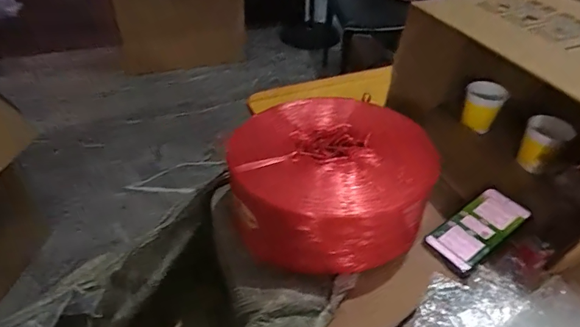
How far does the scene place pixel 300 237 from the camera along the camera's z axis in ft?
1.669

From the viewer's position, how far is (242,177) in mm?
532

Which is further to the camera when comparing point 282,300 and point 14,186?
point 14,186

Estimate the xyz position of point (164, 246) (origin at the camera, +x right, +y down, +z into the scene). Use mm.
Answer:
(-202, 133, 649)

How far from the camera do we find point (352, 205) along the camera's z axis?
19.42 inches

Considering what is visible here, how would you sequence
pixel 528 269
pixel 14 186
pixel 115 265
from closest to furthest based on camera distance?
pixel 528 269, pixel 115 265, pixel 14 186

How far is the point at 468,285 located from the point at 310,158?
0.267m

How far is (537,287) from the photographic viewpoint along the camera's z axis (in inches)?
19.58

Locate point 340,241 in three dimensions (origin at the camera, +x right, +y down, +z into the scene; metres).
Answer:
(0.064, 0.098, 0.507)

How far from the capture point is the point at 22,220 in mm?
1325

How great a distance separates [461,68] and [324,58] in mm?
1511

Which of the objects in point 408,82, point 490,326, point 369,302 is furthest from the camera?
point 408,82

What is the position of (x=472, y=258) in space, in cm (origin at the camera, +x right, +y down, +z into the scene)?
(26.1, 13.6, 57.7)

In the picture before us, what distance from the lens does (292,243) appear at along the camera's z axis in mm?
525

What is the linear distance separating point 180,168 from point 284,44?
39.62 inches

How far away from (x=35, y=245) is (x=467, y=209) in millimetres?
1336

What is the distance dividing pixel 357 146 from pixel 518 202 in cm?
29.5

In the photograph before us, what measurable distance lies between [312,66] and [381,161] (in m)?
1.841

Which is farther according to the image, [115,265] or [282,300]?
[115,265]

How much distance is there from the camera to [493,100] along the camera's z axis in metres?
0.784

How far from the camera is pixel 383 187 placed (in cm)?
50.7

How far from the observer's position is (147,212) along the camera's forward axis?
1761 mm

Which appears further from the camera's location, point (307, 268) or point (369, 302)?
point (369, 302)
